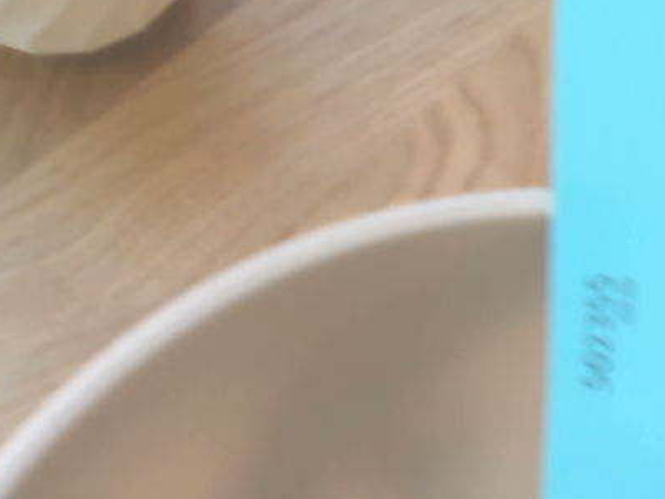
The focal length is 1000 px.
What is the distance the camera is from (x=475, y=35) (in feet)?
0.868

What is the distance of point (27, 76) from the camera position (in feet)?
0.824

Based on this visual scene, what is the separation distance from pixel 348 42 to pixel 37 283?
10.0 centimetres

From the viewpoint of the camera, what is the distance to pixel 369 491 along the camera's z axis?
7.80 inches

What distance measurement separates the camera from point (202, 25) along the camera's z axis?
0.260m

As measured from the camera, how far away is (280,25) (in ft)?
0.858

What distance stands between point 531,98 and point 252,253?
0.273ft

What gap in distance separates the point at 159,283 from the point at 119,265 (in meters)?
0.011

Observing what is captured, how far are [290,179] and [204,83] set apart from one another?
1.35 inches

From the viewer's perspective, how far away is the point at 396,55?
10.28 inches

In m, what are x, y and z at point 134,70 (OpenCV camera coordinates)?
(-0.050, -0.046, 0.254)

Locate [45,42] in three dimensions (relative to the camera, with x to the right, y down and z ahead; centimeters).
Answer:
(-6.8, -4.9, 23.6)

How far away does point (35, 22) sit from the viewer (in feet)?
0.750

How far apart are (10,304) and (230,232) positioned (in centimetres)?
5.4

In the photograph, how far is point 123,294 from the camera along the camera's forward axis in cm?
23.4

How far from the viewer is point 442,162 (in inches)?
9.91

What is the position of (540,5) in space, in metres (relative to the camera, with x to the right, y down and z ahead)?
(0.055, -0.065, 0.269)

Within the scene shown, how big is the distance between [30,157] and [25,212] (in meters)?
0.014
